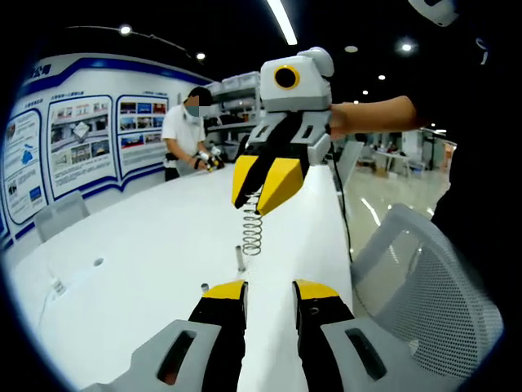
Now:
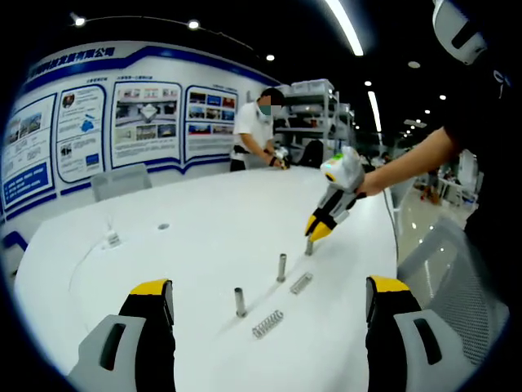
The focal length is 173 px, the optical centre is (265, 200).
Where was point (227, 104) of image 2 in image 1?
[158, 110]
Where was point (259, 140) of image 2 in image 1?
[187, 144]
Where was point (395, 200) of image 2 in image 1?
[339, 182]
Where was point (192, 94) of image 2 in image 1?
[122, 104]
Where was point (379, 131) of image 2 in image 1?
hidden
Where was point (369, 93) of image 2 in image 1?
hidden
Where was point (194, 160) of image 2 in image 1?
[130, 175]
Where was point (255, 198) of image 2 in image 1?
[186, 210]
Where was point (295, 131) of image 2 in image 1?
[228, 127]
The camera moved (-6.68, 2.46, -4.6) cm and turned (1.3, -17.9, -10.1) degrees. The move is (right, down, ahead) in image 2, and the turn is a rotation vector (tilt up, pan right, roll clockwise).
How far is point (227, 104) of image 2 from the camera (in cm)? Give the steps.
Match in image 1: (158, 110)
Lens distortion: too large to triangulate
Depth ≈ 242.2 cm
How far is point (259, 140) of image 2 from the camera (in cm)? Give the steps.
Match in image 1: (187, 144)
Lens distortion: too large to triangulate
Depth ≈ 153.5 cm
